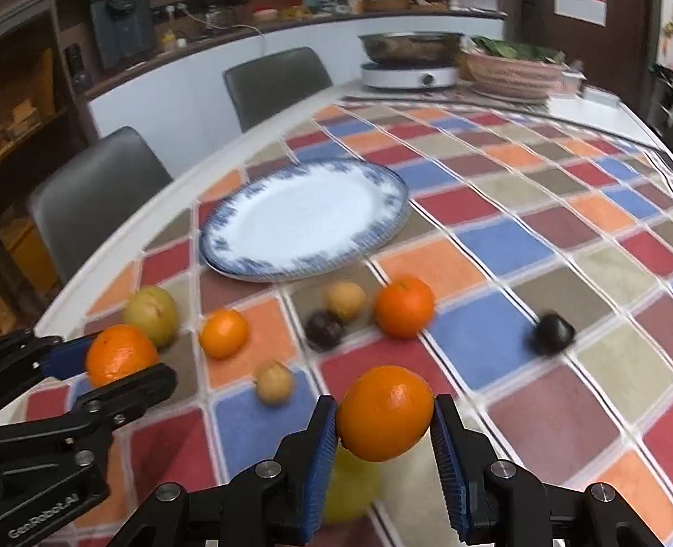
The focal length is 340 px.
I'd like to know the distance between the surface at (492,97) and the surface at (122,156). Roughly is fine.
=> about 903 mm
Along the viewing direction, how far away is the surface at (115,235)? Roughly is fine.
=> about 433 mm
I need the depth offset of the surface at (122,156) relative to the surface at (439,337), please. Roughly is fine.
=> about 521 mm
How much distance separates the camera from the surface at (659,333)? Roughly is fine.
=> about 172 mm
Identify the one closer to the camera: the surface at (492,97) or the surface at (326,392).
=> the surface at (326,392)
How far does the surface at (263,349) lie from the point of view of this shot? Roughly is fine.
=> about 233 mm
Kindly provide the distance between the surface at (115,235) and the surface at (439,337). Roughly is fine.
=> about 466 mm
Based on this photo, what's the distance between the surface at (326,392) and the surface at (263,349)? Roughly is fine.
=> about 59 mm
